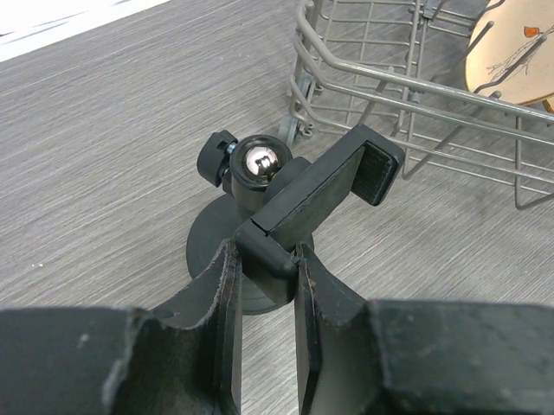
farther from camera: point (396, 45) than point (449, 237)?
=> Yes.
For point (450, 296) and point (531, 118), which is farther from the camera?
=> Point (450, 296).
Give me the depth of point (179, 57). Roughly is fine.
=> About 37 centimeters.
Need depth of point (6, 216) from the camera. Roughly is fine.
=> About 30 centimeters.
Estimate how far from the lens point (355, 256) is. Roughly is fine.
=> About 31 centimeters.
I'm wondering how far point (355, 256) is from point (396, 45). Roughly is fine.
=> About 26 centimeters.
